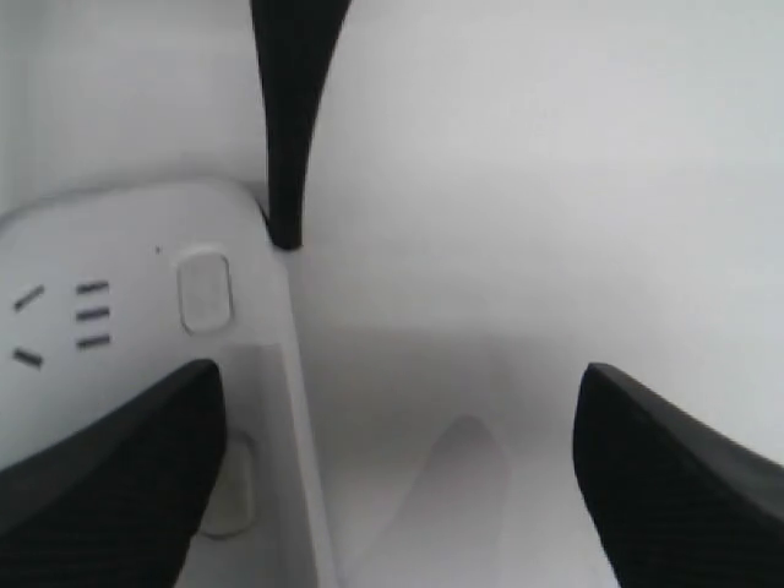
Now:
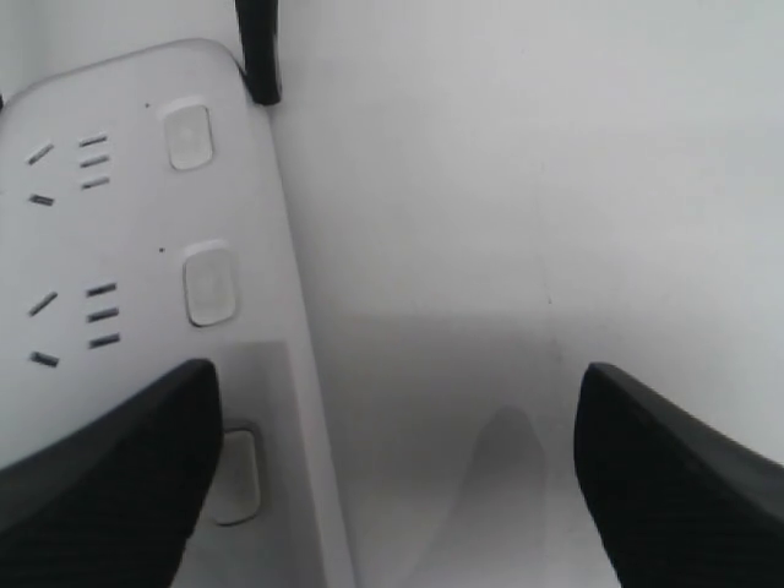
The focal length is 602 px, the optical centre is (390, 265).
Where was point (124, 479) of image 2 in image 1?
on the gripper
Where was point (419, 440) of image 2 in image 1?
out of view
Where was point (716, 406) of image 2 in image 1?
out of view
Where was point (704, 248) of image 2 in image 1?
hidden
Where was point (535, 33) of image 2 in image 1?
[585, 212]
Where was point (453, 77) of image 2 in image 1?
[500, 251]
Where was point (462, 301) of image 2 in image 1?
[507, 511]
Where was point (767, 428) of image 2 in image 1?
out of view
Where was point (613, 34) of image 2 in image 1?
[663, 223]
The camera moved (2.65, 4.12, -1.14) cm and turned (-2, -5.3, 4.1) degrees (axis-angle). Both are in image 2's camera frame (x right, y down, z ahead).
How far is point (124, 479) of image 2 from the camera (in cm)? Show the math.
In image 1: it moves with the camera, so can't triangulate
Depth ≈ 8.3 cm
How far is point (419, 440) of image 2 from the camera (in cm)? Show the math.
In image 1: out of view, so can't triangulate
Depth ≈ 14.6 cm
